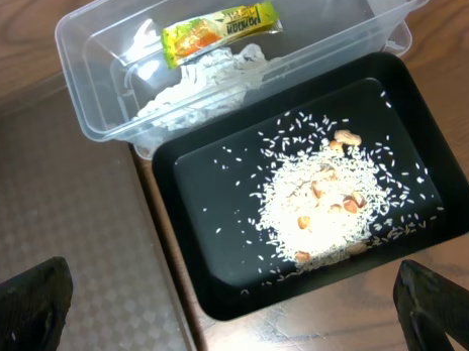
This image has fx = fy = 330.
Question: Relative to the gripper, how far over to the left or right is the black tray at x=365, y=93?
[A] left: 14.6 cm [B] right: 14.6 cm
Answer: B

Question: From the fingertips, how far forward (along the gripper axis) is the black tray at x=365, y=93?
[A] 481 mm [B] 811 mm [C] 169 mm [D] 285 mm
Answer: D

